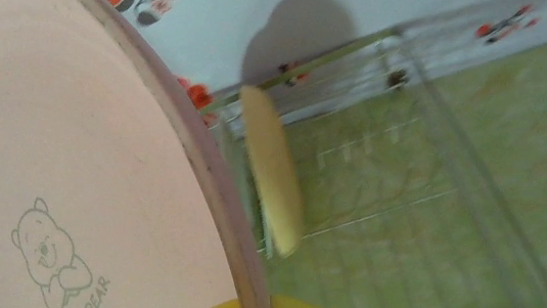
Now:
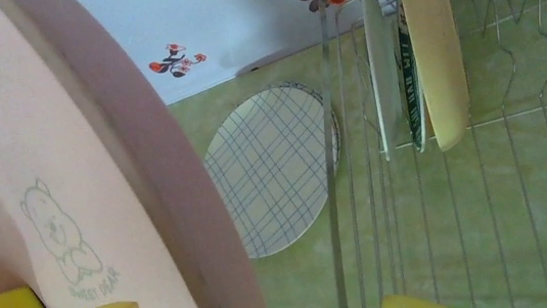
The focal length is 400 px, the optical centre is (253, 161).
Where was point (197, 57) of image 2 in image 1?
hidden
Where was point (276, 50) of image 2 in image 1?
hidden
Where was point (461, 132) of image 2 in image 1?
[296, 243]
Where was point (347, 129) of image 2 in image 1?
hidden
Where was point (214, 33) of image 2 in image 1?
hidden
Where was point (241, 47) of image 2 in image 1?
hidden
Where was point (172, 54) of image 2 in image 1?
hidden
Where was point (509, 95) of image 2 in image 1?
[334, 210]
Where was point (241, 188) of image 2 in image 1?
hidden
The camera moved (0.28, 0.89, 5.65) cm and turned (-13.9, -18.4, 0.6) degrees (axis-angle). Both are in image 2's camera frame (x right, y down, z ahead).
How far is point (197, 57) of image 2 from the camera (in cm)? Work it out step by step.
Same point in image 1: hidden, so can't triangulate
Depth ≈ 67.3 cm
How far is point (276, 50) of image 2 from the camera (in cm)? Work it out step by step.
Same point in image 1: hidden, so can't triangulate
Depth ≈ 63.6 cm
